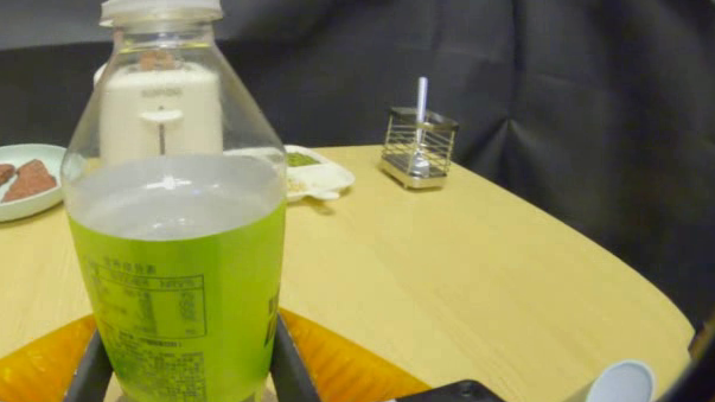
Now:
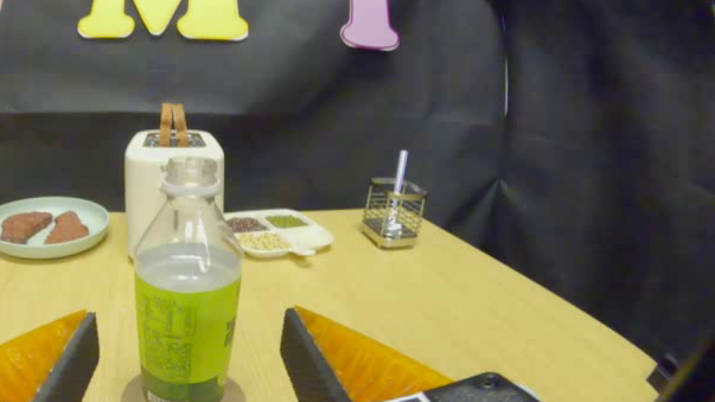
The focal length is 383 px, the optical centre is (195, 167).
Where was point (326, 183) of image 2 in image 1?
[332, 117]
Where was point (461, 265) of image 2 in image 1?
[497, 210]
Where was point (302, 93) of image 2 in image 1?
[300, 18]
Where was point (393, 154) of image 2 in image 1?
[408, 83]
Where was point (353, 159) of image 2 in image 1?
[360, 91]
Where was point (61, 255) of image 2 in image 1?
[22, 215]
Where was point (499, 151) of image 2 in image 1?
[507, 92]
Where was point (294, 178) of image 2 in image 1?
[296, 111]
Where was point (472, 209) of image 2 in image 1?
[483, 150]
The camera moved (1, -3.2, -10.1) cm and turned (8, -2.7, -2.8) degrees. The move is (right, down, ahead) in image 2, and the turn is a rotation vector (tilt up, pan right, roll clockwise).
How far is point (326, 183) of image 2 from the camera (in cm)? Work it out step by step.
Match in image 1: (332, 117)
Lens distortion: too large to triangulate
Estimated depth ≈ 76.9 cm
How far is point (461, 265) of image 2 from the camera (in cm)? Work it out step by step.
Match in image 1: (497, 210)
Lens distortion: too large to triangulate
Estimated depth ≈ 44.5 cm
